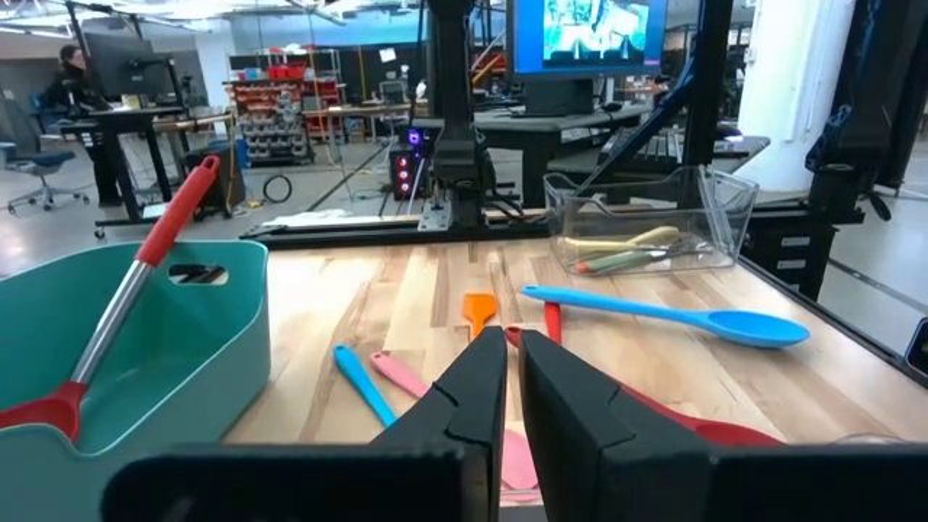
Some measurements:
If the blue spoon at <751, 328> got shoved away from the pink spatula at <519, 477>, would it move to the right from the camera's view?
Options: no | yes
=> yes
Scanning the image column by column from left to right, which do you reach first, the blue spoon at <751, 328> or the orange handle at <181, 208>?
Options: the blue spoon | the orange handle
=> the orange handle
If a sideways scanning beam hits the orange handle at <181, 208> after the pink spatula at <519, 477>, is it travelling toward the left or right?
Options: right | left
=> left
